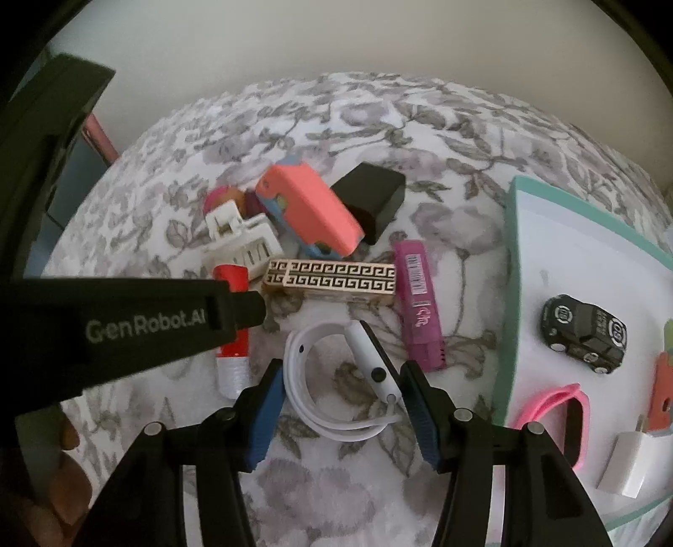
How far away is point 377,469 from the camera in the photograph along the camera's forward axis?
0.112 metres

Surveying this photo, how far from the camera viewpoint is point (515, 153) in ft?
0.630

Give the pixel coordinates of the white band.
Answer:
[337, 379]

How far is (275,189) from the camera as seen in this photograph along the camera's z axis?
138 millimetres

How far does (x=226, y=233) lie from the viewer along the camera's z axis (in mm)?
141

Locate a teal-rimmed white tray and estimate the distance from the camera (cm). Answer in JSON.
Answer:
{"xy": [515, 253], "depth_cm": 12.4}

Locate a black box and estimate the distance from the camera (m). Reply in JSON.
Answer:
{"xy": [370, 198], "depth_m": 0.151}

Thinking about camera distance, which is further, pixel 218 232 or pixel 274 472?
pixel 218 232

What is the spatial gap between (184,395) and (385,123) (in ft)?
1.026

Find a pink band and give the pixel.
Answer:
[551, 400]

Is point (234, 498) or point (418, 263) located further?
point (418, 263)

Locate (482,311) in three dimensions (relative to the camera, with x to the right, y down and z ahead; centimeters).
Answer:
(8.4, 0.9, 13.8)

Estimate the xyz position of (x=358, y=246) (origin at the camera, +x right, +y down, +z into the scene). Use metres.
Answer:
(0.012, -0.034, 0.171)

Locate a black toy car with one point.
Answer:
(585, 335)

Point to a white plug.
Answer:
(627,463)

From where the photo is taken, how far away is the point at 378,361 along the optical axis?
0.318ft

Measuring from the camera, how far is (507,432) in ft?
0.215

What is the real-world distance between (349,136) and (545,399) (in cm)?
27.6

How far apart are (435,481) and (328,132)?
0.316 m

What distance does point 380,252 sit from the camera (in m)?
0.167

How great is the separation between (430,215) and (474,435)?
151 mm

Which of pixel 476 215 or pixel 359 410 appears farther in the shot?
pixel 476 215

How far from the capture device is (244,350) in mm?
132
